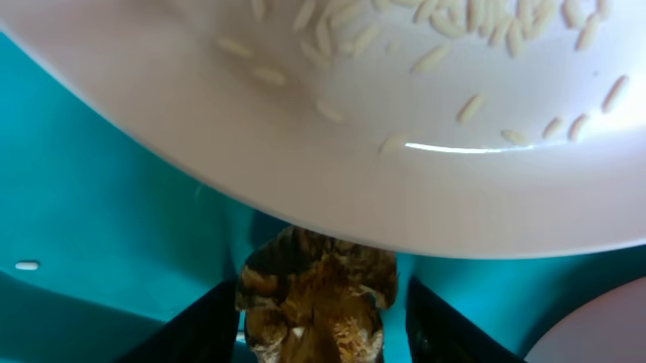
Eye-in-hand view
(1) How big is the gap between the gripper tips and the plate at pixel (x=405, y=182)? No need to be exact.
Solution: It's 0.05 meters.
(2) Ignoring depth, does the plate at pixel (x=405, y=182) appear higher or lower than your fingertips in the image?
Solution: The plate at pixel (x=405, y=182) is higher in the image.
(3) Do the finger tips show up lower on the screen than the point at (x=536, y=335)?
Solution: No.
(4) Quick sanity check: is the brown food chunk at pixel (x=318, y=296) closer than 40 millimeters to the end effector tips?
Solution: Yes.
